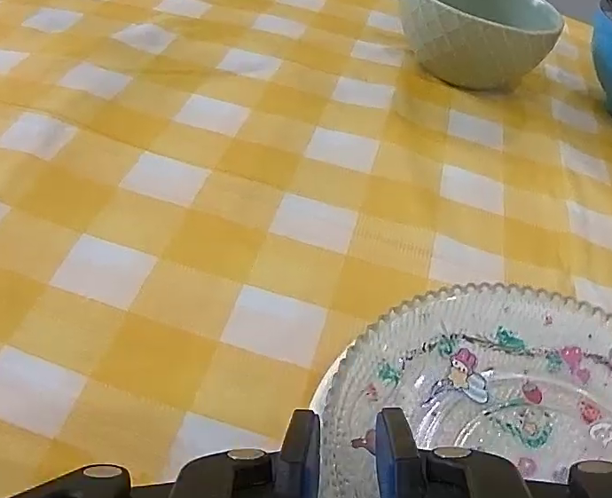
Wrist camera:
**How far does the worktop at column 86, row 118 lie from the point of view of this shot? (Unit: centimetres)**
27.1 centimetres, roughly.

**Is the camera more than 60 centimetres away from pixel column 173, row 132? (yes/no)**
No

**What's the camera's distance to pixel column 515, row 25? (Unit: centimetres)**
Approximately 36.4 centimetres.

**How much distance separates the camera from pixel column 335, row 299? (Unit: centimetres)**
Roughly 22.0 centimetres from the viewpoint.

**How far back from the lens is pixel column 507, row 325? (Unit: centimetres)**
Roughly 20.6 centimetres.

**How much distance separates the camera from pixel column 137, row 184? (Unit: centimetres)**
Looks like 24.6 centimetres.

